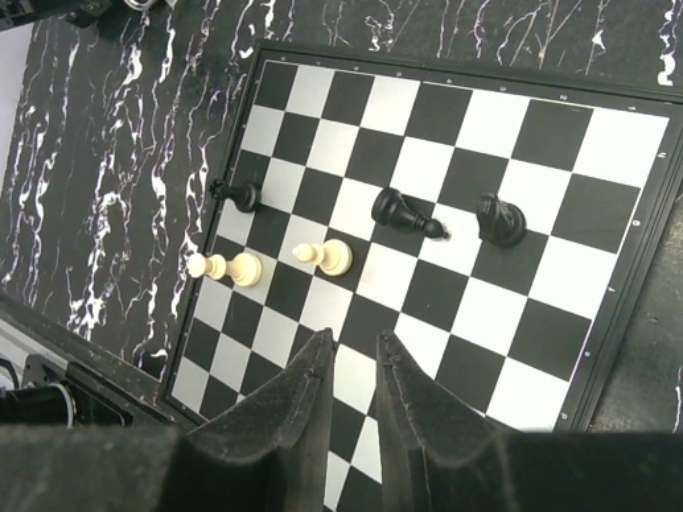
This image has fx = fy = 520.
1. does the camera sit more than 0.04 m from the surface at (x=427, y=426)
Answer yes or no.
Yes.
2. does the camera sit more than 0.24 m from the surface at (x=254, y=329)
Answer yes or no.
Yes.
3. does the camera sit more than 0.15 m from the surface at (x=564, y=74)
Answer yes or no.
Yes.
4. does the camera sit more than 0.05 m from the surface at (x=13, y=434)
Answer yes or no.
No.
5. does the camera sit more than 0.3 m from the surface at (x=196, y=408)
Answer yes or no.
Yes.
